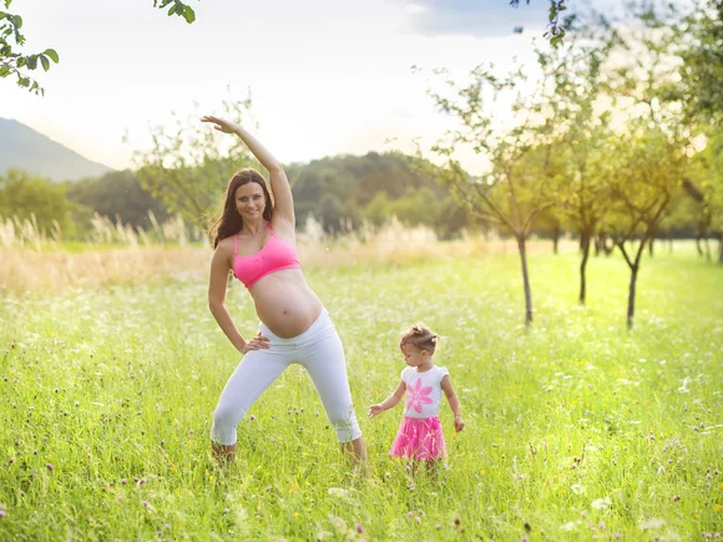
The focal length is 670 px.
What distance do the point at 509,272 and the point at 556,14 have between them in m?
20.6

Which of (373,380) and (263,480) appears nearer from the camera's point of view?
(263,480)

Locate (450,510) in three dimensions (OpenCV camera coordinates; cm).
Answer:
(55, 147, 409)

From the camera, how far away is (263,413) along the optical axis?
242 inches

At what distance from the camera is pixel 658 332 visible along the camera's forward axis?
1296 cm

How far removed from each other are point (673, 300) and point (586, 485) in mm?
17033

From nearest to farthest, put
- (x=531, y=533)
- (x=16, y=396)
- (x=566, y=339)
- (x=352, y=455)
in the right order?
1. (x=531, y=533)
2. (x=352, y=455)
3. (x=16, y=396)
4. (x=566, y=339)

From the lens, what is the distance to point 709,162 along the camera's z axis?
26.8m

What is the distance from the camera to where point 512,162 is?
1189 centimetres

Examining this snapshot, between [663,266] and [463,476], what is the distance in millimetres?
38945

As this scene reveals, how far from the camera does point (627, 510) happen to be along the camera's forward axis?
4.35 m

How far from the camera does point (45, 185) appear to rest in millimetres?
58688

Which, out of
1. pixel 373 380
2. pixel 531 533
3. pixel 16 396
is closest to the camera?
pixel 531 533

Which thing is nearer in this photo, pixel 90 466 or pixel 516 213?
pixel 90 466

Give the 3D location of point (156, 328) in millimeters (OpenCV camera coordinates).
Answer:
(-3249, 908, 10552)

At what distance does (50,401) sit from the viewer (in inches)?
229

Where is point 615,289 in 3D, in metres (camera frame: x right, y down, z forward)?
(8.38, 0.62, 22.08)

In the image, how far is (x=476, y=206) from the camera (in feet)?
40.2

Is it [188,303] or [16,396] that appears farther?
[188,303]

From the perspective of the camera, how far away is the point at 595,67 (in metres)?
10.6

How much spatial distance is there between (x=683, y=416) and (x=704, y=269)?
3533 cm

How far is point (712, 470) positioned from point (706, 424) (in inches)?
48.4

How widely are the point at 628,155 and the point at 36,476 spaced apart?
11.7m
